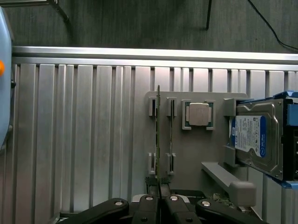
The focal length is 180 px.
Question: What distance separates the grey holder tray at (195,154) from the camera?
A: 37 cm
B: 12 cm
C: 17 cm
D: 25 cm
Answer: A: 37 cm

Question: How much distance separates the camera from the square processor chip at (198,115)?
A: 125 cm
B: 67 cm
C: 234 cm
D: 36 cm
Answer: D: 36 cm

Question: Quick one: depth of the blue label at (258,137)?
A: 27 cm
B: 17 cm
C: 10 cm
Answer: A: 27 cm

